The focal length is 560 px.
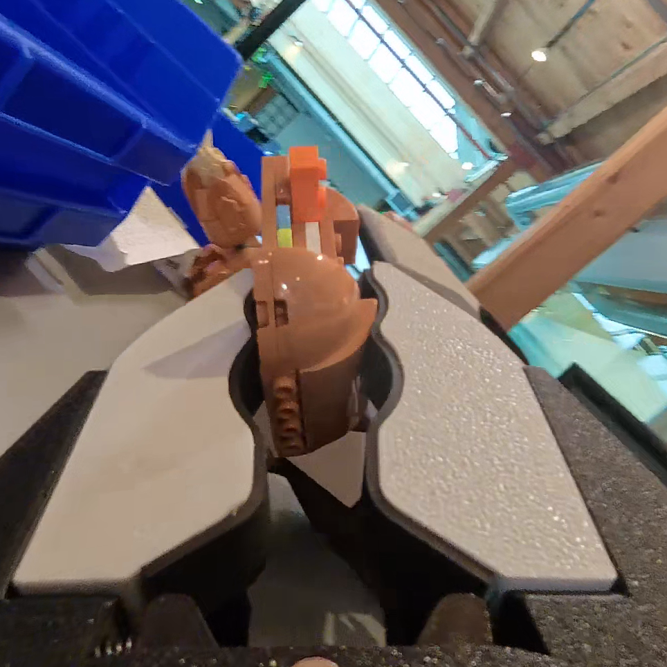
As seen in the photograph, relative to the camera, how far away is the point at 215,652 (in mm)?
53

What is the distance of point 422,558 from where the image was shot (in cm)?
6.9

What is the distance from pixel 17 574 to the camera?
64mm

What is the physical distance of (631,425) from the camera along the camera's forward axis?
0.809 m

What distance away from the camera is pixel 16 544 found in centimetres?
6.7

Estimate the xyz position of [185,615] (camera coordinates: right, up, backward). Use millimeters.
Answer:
(-16, -30, -60)

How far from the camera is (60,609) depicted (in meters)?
0.061

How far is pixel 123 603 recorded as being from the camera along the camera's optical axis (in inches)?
2.47

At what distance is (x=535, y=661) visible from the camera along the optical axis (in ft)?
0.177

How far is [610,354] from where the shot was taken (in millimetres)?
4320
